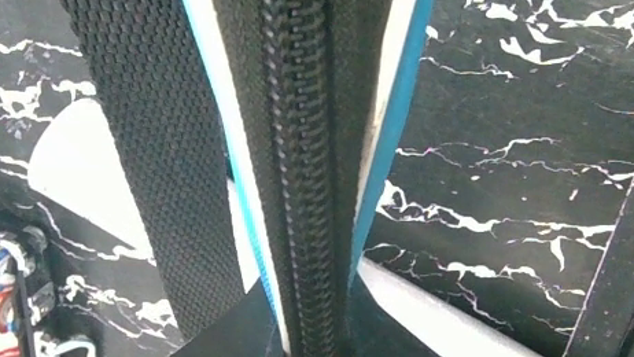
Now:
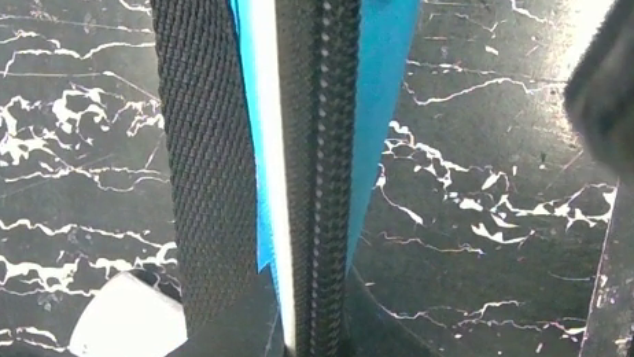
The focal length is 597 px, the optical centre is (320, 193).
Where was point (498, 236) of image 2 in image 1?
[535, 55]
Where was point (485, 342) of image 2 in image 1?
[507, 186]
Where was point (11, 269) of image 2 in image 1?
out of view
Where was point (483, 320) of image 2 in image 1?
[507, 160]
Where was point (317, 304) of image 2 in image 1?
on the gripper
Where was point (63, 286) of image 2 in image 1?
[30, 112]
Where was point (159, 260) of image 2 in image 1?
hidden
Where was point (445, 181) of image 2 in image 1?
out of view
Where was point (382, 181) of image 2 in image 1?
out of view
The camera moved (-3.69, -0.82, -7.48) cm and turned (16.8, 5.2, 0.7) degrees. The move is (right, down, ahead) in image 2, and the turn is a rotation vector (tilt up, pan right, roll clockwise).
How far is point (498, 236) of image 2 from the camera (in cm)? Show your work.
Match in image 1: (535, 55)
Lens distortion: small
With the camera's turn undone = (535, 55) rotated by (-16.8, -5.2, -0.7) degrees = (470, 232)
Parallax in x = 470 - 498 = -28 px
Pixels from centre = 470 - 320 = 150 px
Depth = (focal length * move right - pixels from centre * move ahead) / parallax = (597 * (-3.69) - 150 * (-7.48)) / (-28) = (-2202.93 - (-1122)) / (-28) = -1080.93 / (-28) = 38.6 cm
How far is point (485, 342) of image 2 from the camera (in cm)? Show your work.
Match in image 1: (507, 186)
Lens distortion: small
With the camera's turn undone = (507, 186) rotated by (-16.8, -5.2, -0.7) degrees = (456, 362)
Parallax in x = 456 - 485 = -29 px
Pixels from centre = 456 - 320 = 136 px
Depth = (focal length * move right - pixels from centre * move ahead) / parallax = (597 * (-3.69) - 136 * (-7.48)) / (-29) = (-2202.93 - (-1017.28)) / (-29) = -1185.65 / (-29) = 40.9 cm
